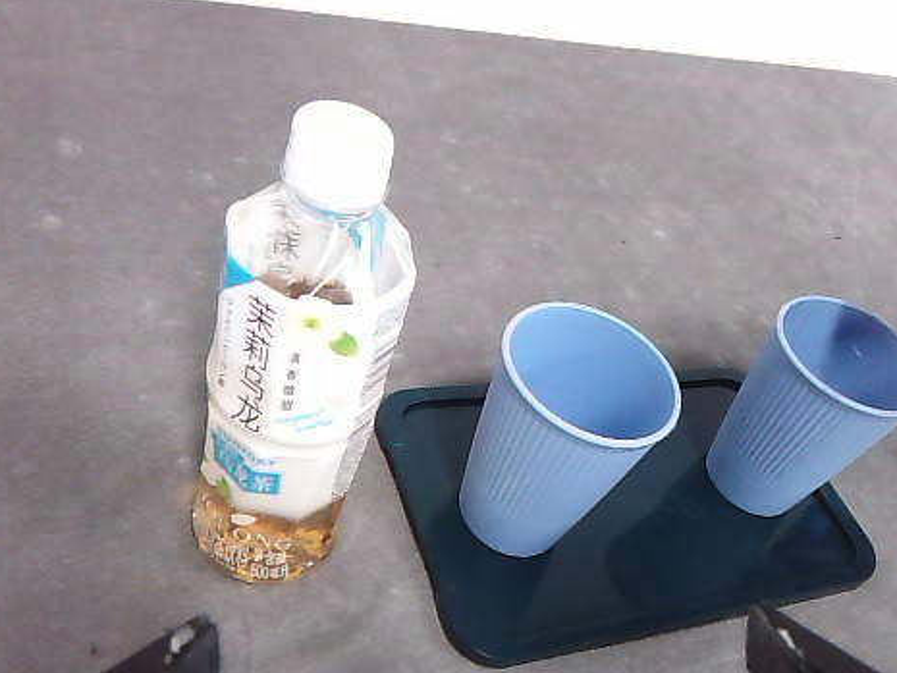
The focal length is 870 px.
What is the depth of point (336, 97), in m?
0.649
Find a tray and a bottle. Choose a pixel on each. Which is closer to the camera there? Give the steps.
Tray: at (666, 560), depth: about 45.8 cm
Bottle: at (319, 280), depth: about 26.7 cm
Depths: 26.7 < 45.8
Answer: bottle
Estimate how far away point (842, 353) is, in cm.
47.9
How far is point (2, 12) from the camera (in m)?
0.588
